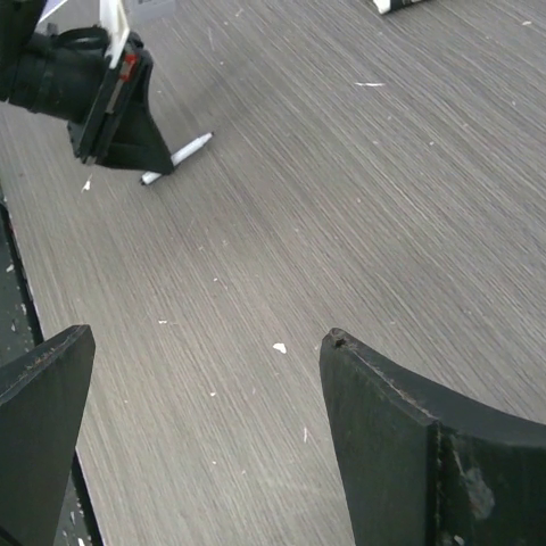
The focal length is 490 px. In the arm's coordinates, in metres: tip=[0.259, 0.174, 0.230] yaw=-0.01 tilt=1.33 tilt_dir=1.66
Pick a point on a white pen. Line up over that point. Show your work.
White pen: at (196, 145)
Spot straight below the gripper: (322, 433)
Error right in the picture ≈ -0.092 m
Error up in the picture ≈ 0.268 m
Picture right, in the arm's axes = (cos(yaw), sin(yaw)) = (cos(-0.01), sin(-0.01)) = (1.000, -0.010)
Picture up, in the arm's axes = (-sin(yaw), cos(yaw)) = (0.010, 1.000)
Move = error right × picture right + error up × picture up = -0.092 × (1.000, -0.010) + 0.268 × (0.010, 1.000) = (-0.089, 0.269) m
Goal = tip + move = (0.259, 0.174) + (-0.089, 0.269) = (0.170, 0.443) m
Length of the move = √((-0.089)² + 0.269²) = 0.283 m
Already lined up (within 0.02 m)? 0.283 ≥ 0.02, so no
